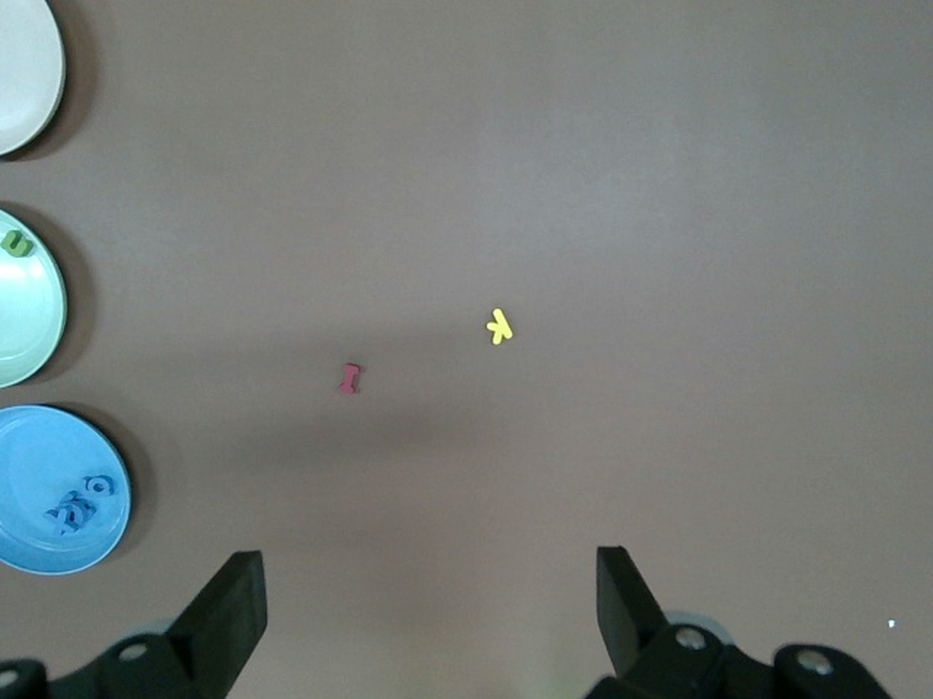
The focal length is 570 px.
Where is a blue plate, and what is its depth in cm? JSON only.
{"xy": [66, 501], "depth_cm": 62.9}
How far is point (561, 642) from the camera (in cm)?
65.2
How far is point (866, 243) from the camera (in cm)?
56.5
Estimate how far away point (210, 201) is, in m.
0.584
